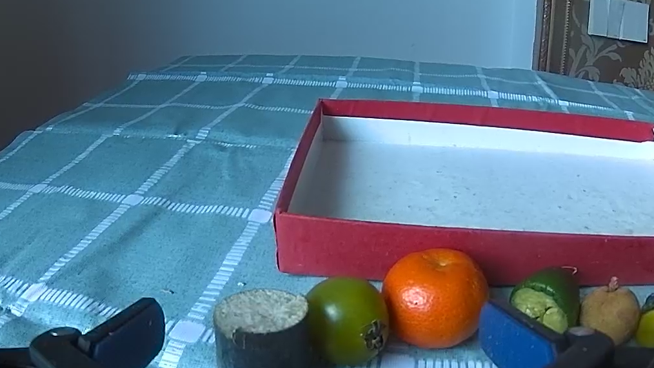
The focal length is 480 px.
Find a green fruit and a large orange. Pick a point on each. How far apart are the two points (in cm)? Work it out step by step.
Green fruit: pixel (349, 323), depth: about 16.9 cm
Large orange: pixel (435, 290), depth: about 17.7 cm
Gap across the image: about 3.5 cm
Depth gap = 17.7 - 16.9 = 0.8 cm
Total distance = sqrt(gap across the image^2 + depth gap^2) = sqrt(3.5^2 + 0.8^2) = 3.6 cm
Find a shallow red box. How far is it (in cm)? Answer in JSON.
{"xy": [517, 188], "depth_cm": 31.2}
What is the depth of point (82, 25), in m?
0.847
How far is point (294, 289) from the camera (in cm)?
22.5
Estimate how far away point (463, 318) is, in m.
0.175
